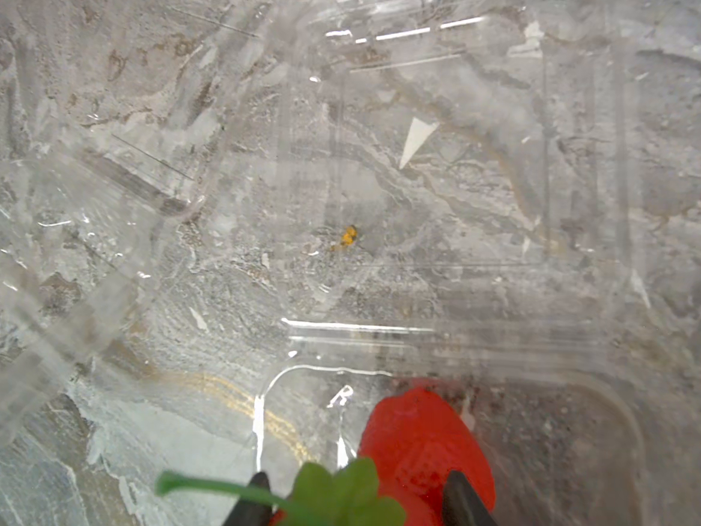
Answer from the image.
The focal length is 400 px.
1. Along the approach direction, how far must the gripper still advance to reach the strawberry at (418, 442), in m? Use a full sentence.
Ignoring sideways offset, the strawberry at (418, 442) is ahead of the fingertips along the approach axis by 0.007 metres.
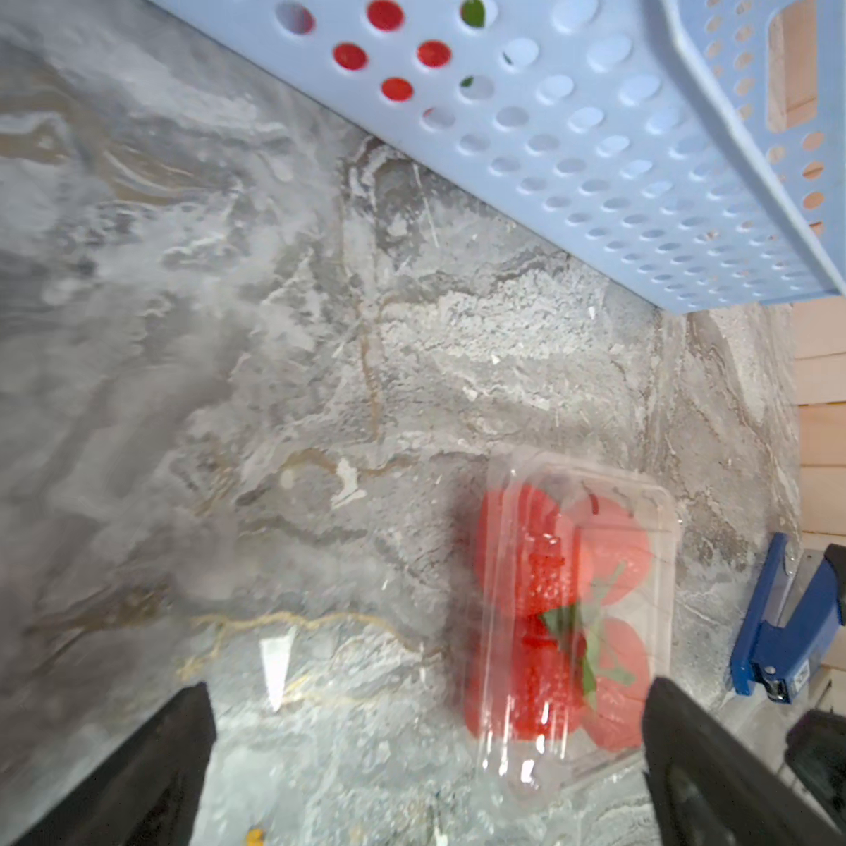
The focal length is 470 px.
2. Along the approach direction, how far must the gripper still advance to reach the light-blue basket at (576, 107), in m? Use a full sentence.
Ignoring sideways offset, the light-blue basket is ahead of the fingertips along the approach axis by 0.085 metres.
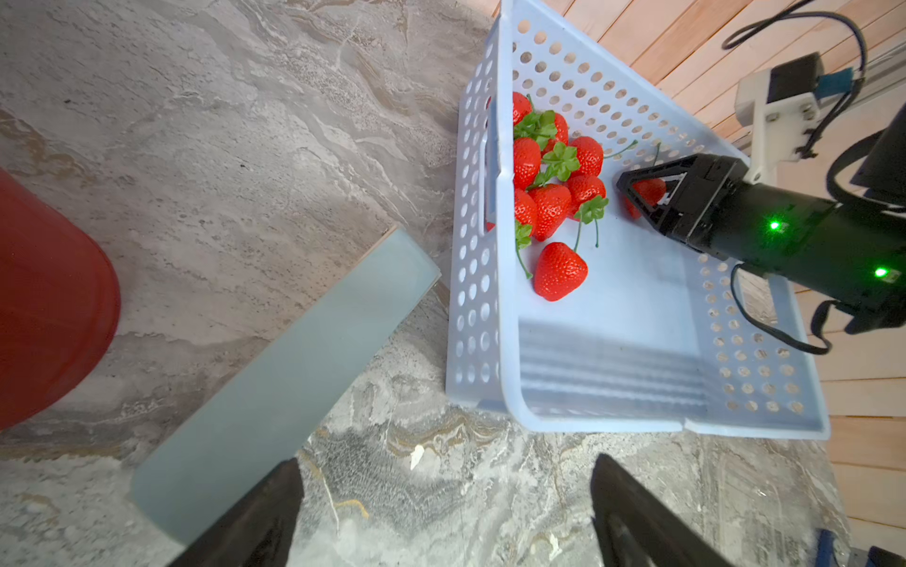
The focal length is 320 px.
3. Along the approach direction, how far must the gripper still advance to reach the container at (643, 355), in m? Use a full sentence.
Ignoring sideways offset, the container at (643, 355) is ahead of the fingertips along the approach axis by 0.179 metres.
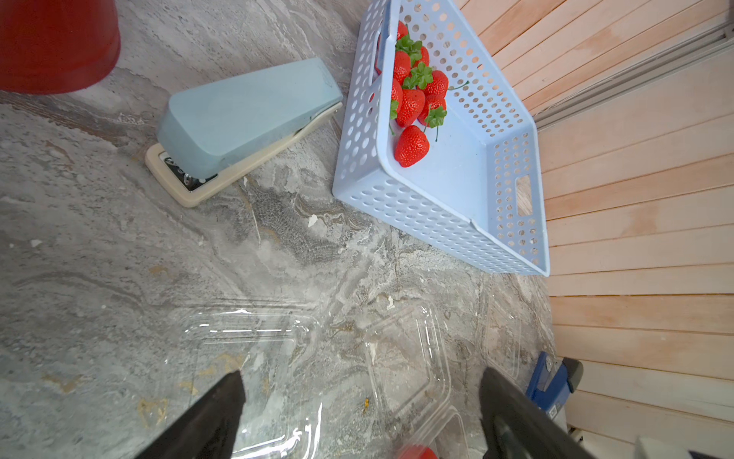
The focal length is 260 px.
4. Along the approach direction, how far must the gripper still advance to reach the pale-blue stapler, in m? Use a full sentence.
Ignoring sideways offset, the pale-blue stapler is ahead of the fingertips along the approach axis by 0.085 metres.
